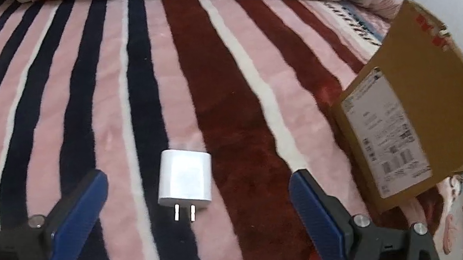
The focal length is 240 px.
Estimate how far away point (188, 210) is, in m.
0.182
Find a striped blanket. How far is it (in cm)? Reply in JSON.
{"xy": [33, 96], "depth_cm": 22.8}
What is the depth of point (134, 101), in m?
0.244
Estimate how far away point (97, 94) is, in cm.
24.3
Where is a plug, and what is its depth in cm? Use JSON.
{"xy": [185, 170], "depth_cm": 18.4}
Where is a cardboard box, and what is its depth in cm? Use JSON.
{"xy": [399, 100], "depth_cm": 17.2}
